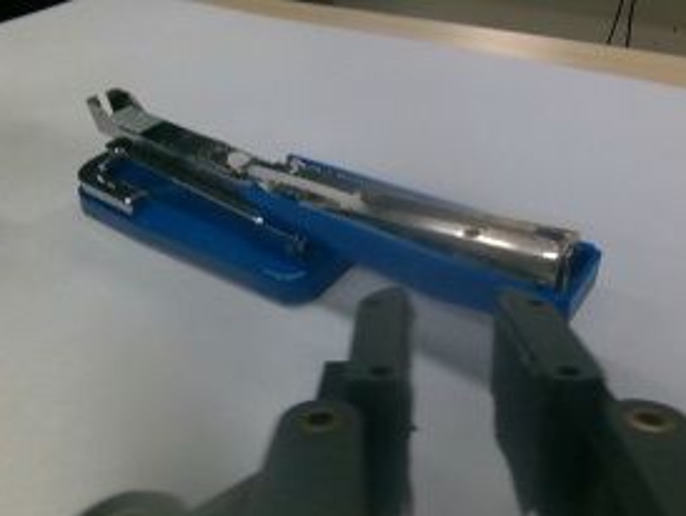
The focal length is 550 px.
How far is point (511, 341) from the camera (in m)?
0.082
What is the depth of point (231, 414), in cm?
15.3
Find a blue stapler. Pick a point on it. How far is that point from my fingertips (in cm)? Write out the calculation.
Where the fingertips would meet: pixel (445, 331), depth ≈ 11.2 cm
Blue stapler: pixel (276, 224), depth ≈ 18.1 cm
Forward = object depth - fingertip depth = 18.1 - 11.2 = 6.9 cm
Right of the fingertips ≈ -5.1 cm
Down from the fingertips ≈ -3.2 cm
Distance = √(forward² + right² + down²) = √(6.9² + (-5.1)² + (-3.2)²) = 9.2 cm
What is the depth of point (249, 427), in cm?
14.9
